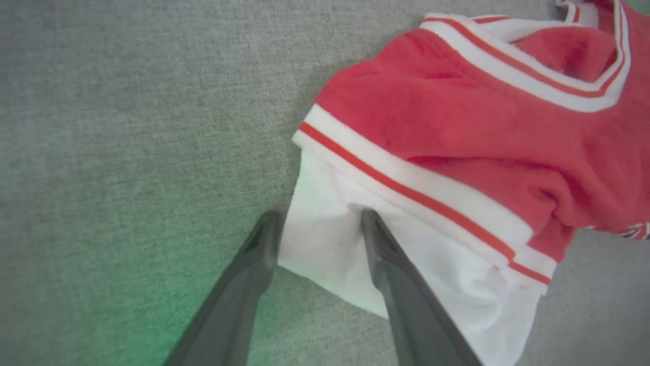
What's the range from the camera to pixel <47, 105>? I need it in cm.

About 8.2 centimeters from the camera.

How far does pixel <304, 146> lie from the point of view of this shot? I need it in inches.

Approximately 4.1 inches.

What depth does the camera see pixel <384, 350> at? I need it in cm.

Somewhere near 11.2 centimeters.

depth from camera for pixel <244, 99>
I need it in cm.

Approximately 10.1 centimeters.

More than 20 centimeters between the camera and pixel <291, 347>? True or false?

false

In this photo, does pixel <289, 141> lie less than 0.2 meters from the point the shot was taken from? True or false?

true

